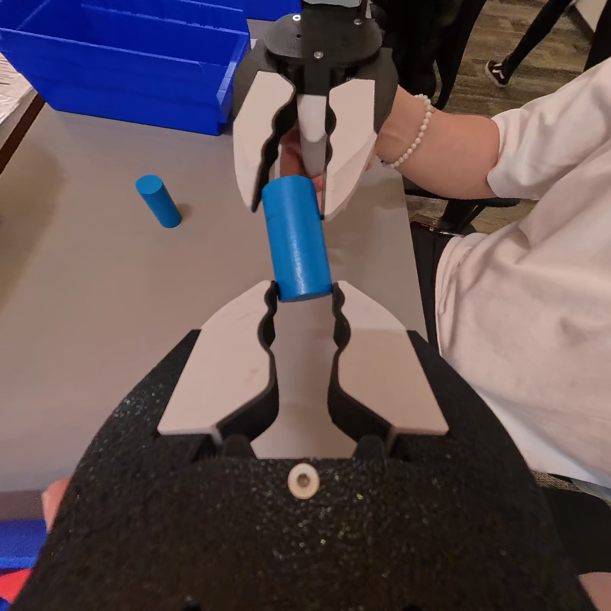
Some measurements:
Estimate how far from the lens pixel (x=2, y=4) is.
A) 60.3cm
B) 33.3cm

B)

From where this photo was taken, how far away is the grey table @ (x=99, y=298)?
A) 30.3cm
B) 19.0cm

A)

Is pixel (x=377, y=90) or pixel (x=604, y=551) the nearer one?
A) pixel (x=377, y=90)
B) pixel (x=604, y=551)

A)

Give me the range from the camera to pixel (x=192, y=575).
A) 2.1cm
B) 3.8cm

B)

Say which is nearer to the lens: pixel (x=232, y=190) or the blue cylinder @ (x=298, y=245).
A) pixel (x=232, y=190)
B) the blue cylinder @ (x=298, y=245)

B)

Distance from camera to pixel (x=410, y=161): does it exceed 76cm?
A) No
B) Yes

A)

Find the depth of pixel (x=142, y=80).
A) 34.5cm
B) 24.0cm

A)

